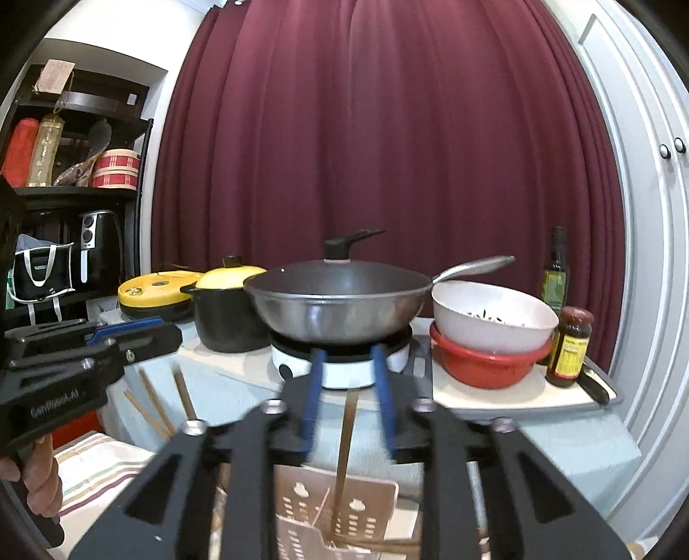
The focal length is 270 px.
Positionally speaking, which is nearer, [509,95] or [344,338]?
[344,338]

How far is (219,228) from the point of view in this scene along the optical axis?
93.8 cm

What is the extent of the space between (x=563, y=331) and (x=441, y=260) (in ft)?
1.52

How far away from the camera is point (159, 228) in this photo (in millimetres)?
955

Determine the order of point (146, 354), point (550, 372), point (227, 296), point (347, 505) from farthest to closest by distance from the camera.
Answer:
point (227, 296) → point (550, 372) → point (347, 505) → point (146, 354)

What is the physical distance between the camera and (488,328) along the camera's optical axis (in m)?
0.31

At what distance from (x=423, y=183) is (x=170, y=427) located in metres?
0.79

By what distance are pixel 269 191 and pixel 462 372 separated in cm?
84.4

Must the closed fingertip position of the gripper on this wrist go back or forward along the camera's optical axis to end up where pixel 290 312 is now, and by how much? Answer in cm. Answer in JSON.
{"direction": "forward", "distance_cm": 22.7}

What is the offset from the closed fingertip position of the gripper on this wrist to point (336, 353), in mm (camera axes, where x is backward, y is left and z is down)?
(-242, 18, 54)

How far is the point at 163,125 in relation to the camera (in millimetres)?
865

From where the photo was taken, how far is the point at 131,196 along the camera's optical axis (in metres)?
0.79

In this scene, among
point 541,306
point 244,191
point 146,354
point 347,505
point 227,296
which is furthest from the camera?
point 244,191

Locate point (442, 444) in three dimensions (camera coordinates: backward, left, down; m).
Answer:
(-0.061, -0.026, 0.043)

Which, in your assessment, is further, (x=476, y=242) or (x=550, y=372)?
(x=476, y=242)

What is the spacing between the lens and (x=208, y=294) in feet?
1.61

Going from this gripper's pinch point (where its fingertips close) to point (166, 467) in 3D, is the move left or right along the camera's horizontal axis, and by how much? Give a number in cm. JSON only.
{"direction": "left", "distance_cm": 5.1}

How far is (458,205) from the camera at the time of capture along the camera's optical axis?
0.69m

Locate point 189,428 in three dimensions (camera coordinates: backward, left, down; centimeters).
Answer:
(-6.1, 4.8, 4.2)

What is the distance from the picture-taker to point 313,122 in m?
0.77

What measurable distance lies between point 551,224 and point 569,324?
0.44 metres

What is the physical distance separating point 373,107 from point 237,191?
0.58m

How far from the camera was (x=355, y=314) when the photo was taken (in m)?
0.34

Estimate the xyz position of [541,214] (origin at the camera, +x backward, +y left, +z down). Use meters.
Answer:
(-0.611, -0.580, -0.227)

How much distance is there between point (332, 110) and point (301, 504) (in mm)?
989

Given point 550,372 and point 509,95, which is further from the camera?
point 509,95

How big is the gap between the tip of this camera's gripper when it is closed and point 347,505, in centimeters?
18.8
